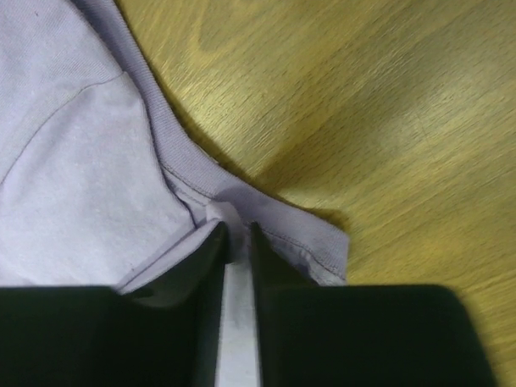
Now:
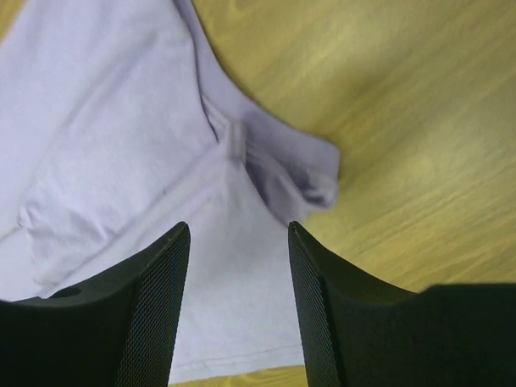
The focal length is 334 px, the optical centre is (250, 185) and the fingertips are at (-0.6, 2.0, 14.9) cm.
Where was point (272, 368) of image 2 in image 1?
out of view
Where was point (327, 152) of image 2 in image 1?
[334, 239]
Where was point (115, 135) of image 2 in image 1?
[61, 208]
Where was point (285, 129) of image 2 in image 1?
[277, 206]
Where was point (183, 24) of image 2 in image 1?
[126, 79]
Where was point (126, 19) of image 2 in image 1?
[45, 68]
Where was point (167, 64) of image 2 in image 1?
[112, 128]
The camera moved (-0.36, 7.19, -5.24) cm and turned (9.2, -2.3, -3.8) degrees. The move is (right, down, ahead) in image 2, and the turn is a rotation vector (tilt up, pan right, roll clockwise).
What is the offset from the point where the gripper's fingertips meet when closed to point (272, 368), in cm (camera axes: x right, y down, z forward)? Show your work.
Same point in image 1: out of view, so can't triangulate
Depth by eye ≈ 27.2 cm
Right of the camera ≈ 1.8 cm
Down from the camera ≈ 15.1 cm
From the fingertips = (right, down, depth) − fingertips = (1.8, 15.1, 27.2) − (-0.6, 2.0, 14.9) = (2.4, 13.1, 12.3) cm
Between the fingers? no
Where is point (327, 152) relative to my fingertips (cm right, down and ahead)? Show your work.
Same point in image 1: (334, 239)
Lens distortion: small
Corrected for the turn = (334, 239) rotated by (-9.2, 2.3, 3.8) degrees = (346, 303)
Parallax in y = 303 − 152 = 151 px
Pixels from centre = 303 − 185 = 118 px
Depth = (focal length × move down − pixels from centre × move ahead) / parallax = (334 × 7.19 − 118 × (-5.24)) / 151 = (2401.46 − (-618.32)) / 151 = 3019.78 / 151 = 20.0 cm
Right of the camera = (x − centre x) × depth / focal length = (327 − 250) × 20.0 / 334 = 4.6 cm
Down from the camera = (y − centre y) × depth / focal length = (152 − 185) × 20.0 / 334 = -2.0 cm
From the fingertips = (right, down, depth) − fingertips = (4.6, -2.0, 20.0) − (-0.6, 2.0, 14.9) = (5.2, -4.0, 5.1) cm
Between the fingers? no
